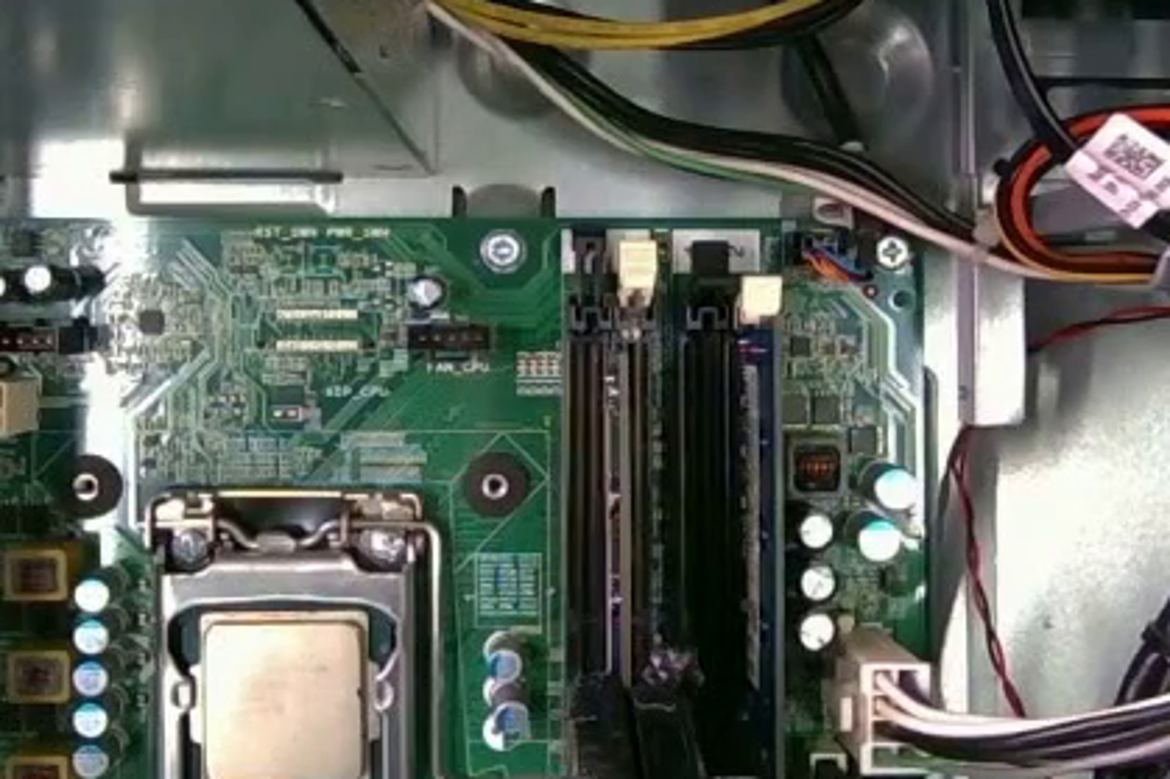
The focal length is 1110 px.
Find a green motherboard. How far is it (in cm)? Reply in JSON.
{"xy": [107, 551], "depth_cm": 20.2}
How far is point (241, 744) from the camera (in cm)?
19.7
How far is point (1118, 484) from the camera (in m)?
0.224
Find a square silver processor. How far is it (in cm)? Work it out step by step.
Location: (280, 721)
Opposite edges: (199, 703), (369, 703)
Span in the image = 369 - 199 = 170 px
Actual span ~ 3.0 cm
Depth = focal length * actual span / span in the image = 1110 * 3.0 / 170 = 19.6 cm
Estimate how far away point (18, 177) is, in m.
0.211
